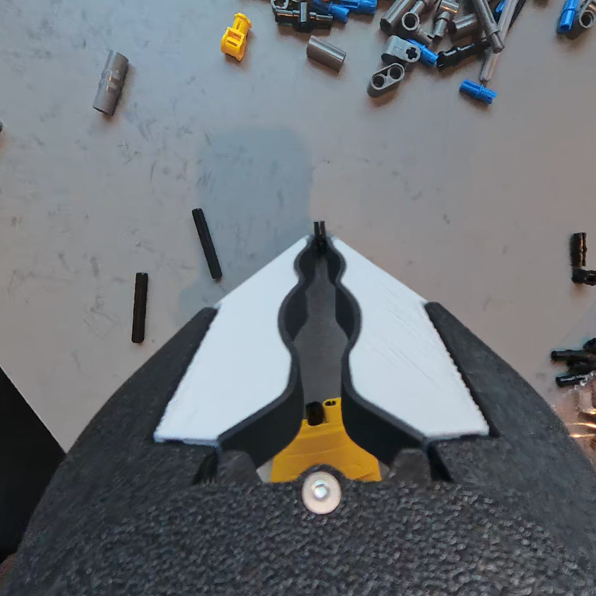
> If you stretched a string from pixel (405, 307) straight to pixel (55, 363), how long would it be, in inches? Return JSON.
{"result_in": 6.2}
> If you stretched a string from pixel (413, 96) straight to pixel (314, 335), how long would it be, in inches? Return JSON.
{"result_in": 4.6}
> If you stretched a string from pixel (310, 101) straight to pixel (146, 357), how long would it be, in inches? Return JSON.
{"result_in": 5.4}
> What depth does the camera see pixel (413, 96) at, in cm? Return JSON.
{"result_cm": 14.3}
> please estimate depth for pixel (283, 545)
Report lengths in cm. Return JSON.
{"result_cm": 4.9}
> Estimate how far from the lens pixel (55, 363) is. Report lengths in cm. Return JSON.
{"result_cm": 16.4}
